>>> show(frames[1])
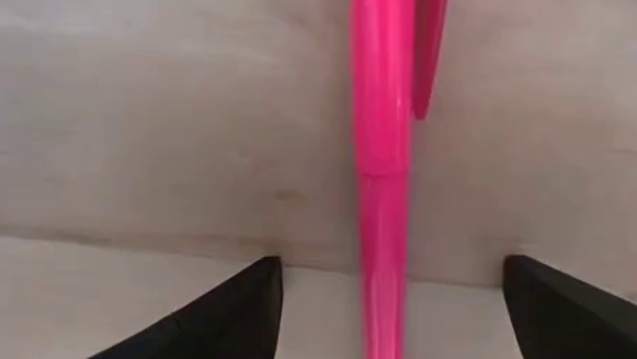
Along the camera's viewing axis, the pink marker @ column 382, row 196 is 9 centimetres out.
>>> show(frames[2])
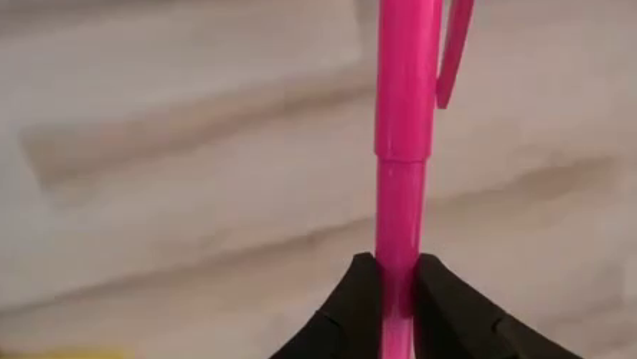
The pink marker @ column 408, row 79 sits 8 centimetres from the camera.
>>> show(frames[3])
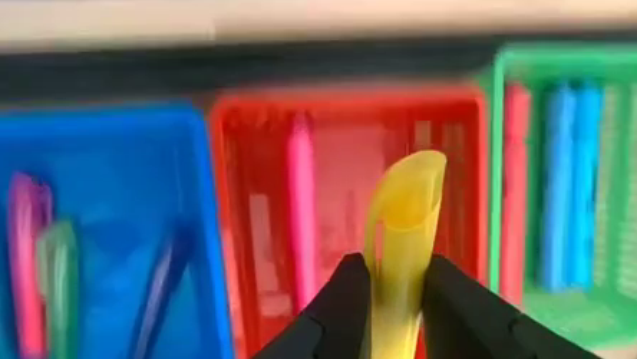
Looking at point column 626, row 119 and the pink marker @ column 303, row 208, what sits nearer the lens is the pink marker @ column 303, row 208.
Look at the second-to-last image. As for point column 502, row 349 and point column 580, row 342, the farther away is point column 580, row 342.
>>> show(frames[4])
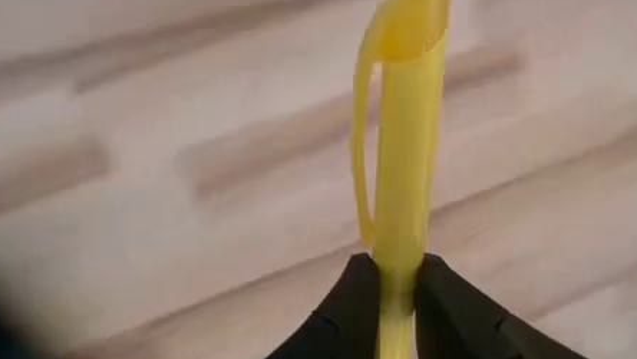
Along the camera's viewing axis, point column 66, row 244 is 25 centimetres out.
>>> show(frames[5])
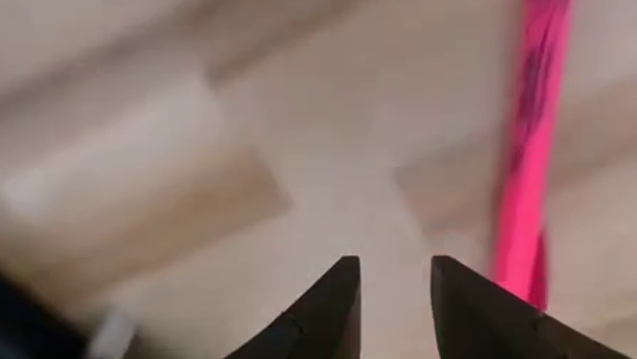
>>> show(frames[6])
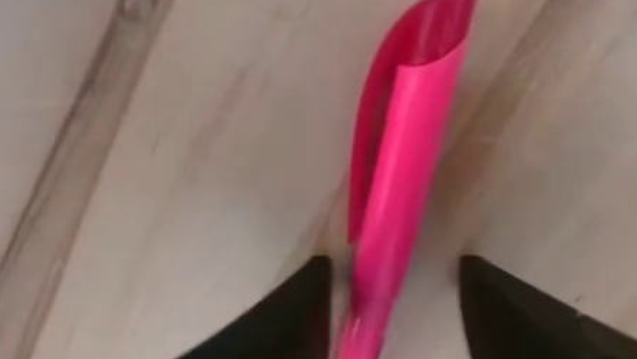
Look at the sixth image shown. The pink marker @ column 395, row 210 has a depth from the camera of 9 centimetres.
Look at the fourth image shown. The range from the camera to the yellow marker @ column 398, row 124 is 9 centimetres.
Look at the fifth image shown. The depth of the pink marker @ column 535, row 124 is 12 centimetres.
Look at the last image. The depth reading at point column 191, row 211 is 10 centimetres.
